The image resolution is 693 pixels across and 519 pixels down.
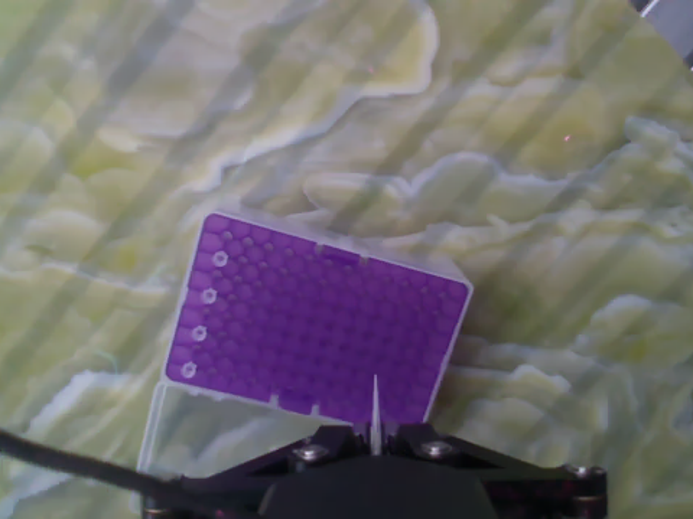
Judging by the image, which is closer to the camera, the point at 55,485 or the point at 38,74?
the point at 38,74

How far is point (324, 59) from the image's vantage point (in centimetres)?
30.5

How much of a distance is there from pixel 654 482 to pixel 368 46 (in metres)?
0.291

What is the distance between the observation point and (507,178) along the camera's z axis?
322 millimetres

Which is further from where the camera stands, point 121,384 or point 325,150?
point 121,384

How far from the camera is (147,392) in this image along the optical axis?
0.349 m

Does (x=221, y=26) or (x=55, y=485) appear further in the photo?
(x=55, y=485)

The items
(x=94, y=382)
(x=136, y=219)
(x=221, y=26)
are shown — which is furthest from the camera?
(x=94, y=382)

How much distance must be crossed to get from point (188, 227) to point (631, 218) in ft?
0.735

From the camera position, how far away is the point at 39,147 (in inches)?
12.37

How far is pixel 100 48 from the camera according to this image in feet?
0.994

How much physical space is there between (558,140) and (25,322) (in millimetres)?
280

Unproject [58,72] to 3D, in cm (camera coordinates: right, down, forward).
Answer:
(-13.0, -8.5, 30.6)

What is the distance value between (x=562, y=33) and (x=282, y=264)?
0.171 metres

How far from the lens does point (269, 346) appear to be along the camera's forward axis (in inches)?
11.72

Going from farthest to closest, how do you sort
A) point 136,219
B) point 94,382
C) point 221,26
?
point 94,382, point 136,219, point 221,26

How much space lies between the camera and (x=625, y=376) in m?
0.352

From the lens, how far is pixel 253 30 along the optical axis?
302 millimetres

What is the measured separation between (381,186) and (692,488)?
25.5 cm

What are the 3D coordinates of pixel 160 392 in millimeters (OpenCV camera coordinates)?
(-96, 69, 348)

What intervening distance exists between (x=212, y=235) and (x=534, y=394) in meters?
0.195

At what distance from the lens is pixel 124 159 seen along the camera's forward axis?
0.316 m

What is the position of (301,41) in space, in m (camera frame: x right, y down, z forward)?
(-0.021, -0.101, 0.303)
